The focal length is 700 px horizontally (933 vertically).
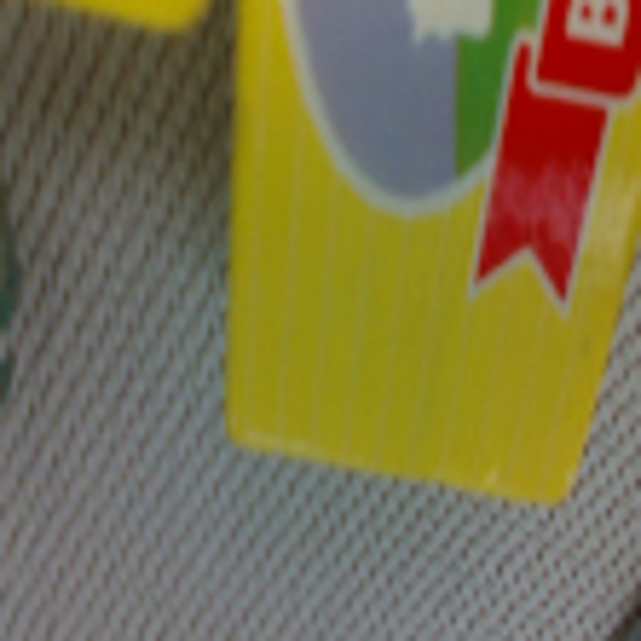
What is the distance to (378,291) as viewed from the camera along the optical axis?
0.179ft

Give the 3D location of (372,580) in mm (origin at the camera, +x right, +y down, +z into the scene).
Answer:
(7, 25, 88)

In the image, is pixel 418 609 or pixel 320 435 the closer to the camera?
pixel 320 435

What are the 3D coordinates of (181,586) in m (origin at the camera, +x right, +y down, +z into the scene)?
(-0.017, 0.024, 0.087)

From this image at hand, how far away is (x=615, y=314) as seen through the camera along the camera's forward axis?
5.6cm

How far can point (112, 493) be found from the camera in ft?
0.27

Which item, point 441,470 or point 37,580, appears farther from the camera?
point 37,580

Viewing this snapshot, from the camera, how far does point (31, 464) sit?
0.262 ft

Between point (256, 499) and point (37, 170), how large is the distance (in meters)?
0.04

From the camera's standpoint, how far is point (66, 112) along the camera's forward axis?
6.7 centimetres

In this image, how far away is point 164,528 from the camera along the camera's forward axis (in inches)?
3.29

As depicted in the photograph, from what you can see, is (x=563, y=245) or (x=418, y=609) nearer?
(x=563, y=245)

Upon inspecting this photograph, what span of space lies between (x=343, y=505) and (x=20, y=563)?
3.8 cm

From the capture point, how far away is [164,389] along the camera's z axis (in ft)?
0.26

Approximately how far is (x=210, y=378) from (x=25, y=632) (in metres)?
0.04

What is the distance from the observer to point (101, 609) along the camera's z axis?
3.42 inches

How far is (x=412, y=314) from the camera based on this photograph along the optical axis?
5.5 cm

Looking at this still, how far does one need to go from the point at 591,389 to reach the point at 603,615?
44 millimetres

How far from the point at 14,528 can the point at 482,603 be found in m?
0.06

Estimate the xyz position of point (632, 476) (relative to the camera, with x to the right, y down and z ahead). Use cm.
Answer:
(3.8, 1.4, 8.5)

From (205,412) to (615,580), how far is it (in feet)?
0.18
